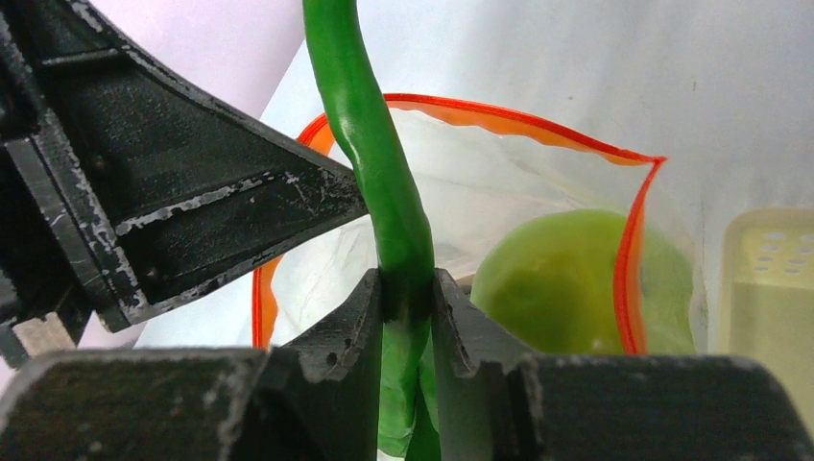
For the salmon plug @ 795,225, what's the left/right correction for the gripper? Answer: The camera can't see the salmon plug from here.
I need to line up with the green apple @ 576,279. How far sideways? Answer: Around 0.068 m to the right.
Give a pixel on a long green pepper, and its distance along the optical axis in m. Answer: 379,163, 0.109 m
